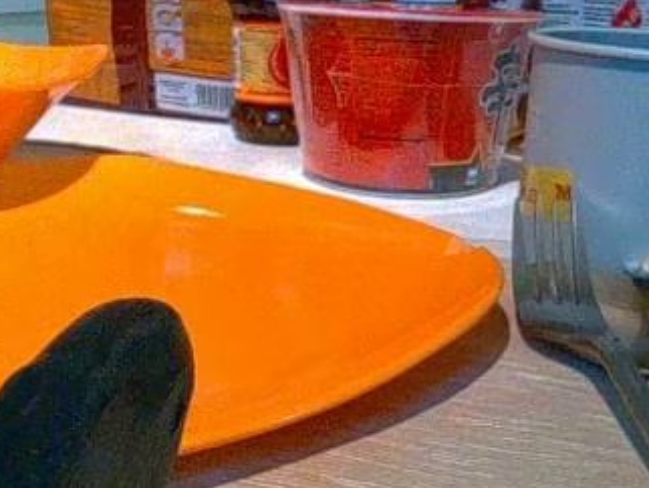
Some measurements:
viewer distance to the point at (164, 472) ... 3.5 inches
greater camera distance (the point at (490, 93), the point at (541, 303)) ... the point at (490, 93)
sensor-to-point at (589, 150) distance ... 9.6 inches
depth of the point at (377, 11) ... 13.6 inches
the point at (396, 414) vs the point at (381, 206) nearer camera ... the point at (396, 414)
